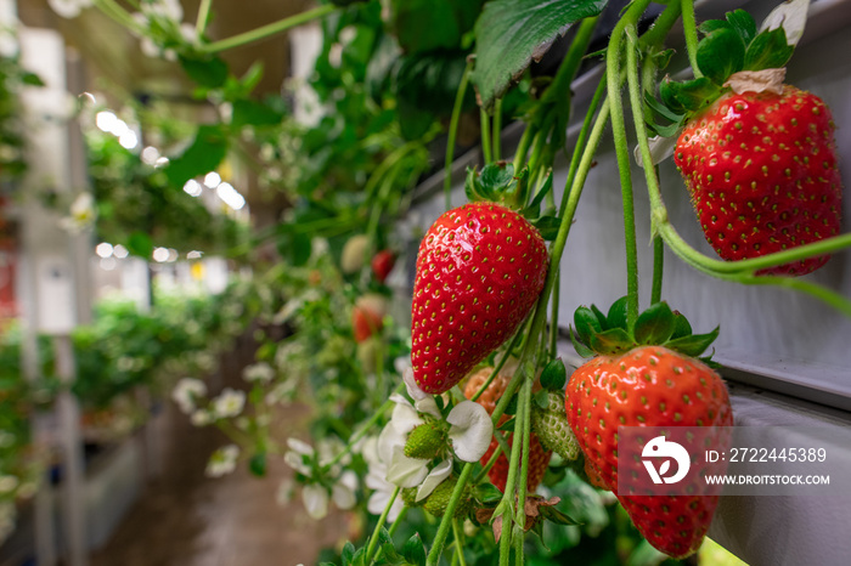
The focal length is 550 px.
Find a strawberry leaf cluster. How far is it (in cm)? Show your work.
Location: (636, 334)
Endpoints: (570, 328), (717, 334)
Size in pixels = √((717 − 570)² + (334 − 328)²) = 147 px
Actual size ≈ 3.1 cm
Distance = focal length × actual size / size in pixels = 550 × 3.1 / 147 = 11.6 cm
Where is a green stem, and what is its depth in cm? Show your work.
Location: (625, 151)
Endpoints: (627, 10), (630, 326)
Size in pixels = √((630 − 627)² + (326 − 10)²) = 316 px
Actual size ≈ 6.8 cm
Distance = focal length × actual size / size in pixels = 550 × 6.8 / 316 = 11.8 cm
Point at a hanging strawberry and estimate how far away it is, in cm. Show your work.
Location: (754, 146)
Endpoints: (717, 22), (793, 275)
Size in pixels = √((793 − 717)² + (275 − 22)²) = 264 px
Actual size ≈ 5.6 cm
Distance = focal length × actual size / size in pixels = 550 × 5.6 / 264 = 11.7 cm
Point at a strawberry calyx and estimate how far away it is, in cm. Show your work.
Location: (719, 67)
Endpoints: (647, 123), (781, 7)
Size in pixels = √((781 − 647)² + (123 − 7)²) = 177 px
Actual size ≈ 3.7 cm
Distance = focal length × actual size / size in pixels = 550 × 3.7 / 177 = 11.5 cm
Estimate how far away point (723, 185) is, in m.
0.119
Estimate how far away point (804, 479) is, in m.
0.119
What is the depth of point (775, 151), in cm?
11.4
